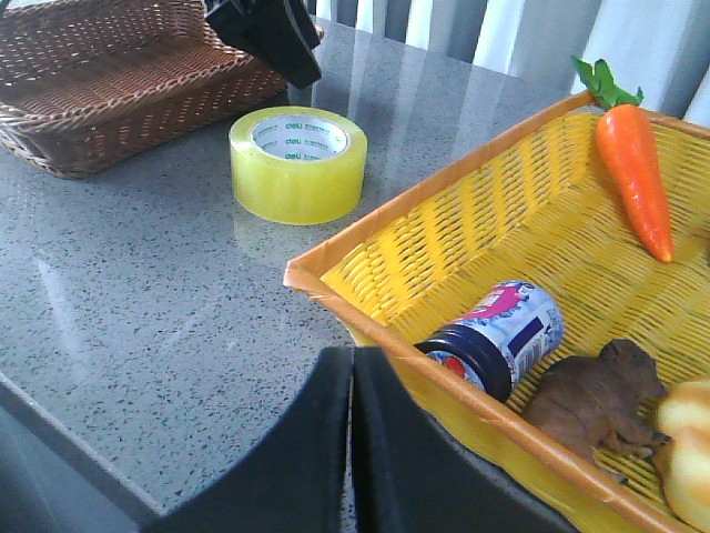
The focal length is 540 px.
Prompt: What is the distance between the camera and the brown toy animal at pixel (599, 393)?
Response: 27.6 cm

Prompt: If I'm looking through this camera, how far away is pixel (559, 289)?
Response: 38.6 cm

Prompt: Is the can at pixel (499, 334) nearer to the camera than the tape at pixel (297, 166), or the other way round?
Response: the can

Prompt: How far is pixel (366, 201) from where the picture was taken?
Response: 47.3 cm

